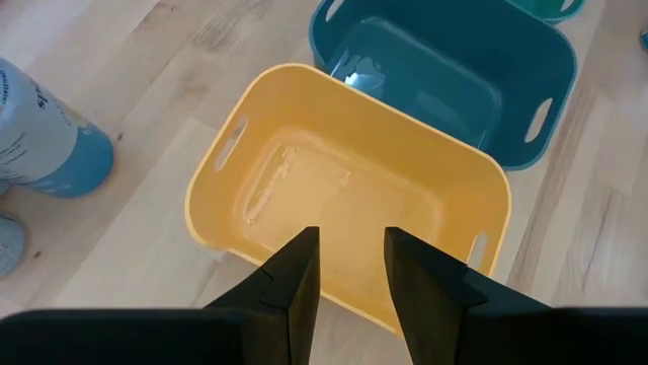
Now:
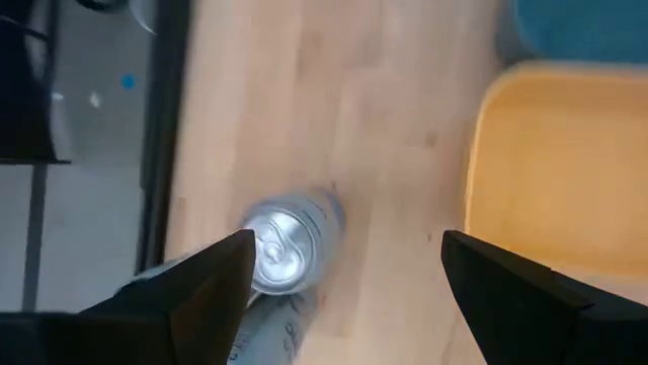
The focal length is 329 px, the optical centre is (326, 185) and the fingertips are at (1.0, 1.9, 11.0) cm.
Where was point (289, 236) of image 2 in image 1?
out of view
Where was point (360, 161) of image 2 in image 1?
[158, 127]
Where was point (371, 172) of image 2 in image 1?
[163, 140]
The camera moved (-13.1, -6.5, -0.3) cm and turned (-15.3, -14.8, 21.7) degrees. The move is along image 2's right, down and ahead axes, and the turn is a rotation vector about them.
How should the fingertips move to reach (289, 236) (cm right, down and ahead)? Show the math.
In image 1: out of view, so can't triangulate
Depth ≈ 19.8 cm
Right of the camera = (x - centre x) × depth / focal length = (289 - 326) × 19.8 / 329 = -2.2 cm
Down from the camera = (y - centre y) × depth / focal length = (236 - 185) × 19.8 / 329 = 3.1 cm
Offset = (right, down, depth) - fingertips = (-2.2, 3.1, 19.8) - (1.0, 1.9, 11.0) = (-3.2, 1.2, 8.8) cm
Between the fingers? no
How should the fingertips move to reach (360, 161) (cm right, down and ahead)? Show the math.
In image 1: (158, 127)
Lens distortion: small
Without the rotation = (158, 127) rotated by (15.3, 14.8, -21.7) degrees = (222, 93)
Disparity in x = 222 - 360 = -138 px
Pixels from centre = 222 - 326 = -104 px
Depth = (focal length × move right - pixels from centre × move ahead) / disparity = (329 × (-13.1) - (-104) × (-0.3)) / (-138) = (-4309.9 - 31.2) / (-138) = -4341.1 / (-138) = 31.5 cm
Right of the camera = (x - centre x) × depth / focal length = (360 - 326) × 31.5 / 329 = 3.3 cm
Down from the camera = (y - centre y) × depth / focal length = (161 - 185) × 31.5 / 329 = -2.3 cm
Offset = (right, down, depth) - fingertips = (3.3, -2.3, 31.5) - (1.0, 1.9, 11.0) = (2.3, -4.2, 20.5) cm
Between the fingers? no
